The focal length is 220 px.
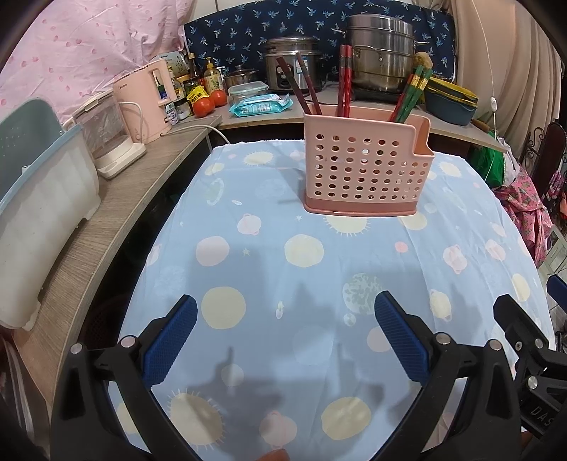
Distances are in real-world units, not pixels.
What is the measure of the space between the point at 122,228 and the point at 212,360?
243mm

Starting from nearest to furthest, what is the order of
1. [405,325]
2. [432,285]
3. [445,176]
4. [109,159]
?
[405,325] → [432,285] → [445,176] → [109,159]

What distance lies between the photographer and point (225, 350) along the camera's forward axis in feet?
0.64

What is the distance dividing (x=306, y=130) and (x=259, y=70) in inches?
40.88

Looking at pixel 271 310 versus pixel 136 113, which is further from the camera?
pixel 136 113

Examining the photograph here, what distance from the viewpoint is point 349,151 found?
0.25m

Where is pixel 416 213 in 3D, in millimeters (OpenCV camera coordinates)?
(211, -26, 301)

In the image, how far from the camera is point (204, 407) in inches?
5.95

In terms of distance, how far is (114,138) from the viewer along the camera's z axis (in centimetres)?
45.8

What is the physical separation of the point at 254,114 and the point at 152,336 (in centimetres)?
68.7

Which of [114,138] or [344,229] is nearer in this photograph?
[344,229]

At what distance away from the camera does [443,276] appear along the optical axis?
0.22 metres

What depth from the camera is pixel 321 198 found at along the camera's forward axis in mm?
303

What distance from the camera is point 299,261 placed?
0.26 metres

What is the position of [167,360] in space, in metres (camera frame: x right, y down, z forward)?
(-0.045, 0.050, 0.064)

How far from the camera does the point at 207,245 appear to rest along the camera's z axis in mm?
289

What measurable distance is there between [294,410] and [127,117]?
74.7 cm
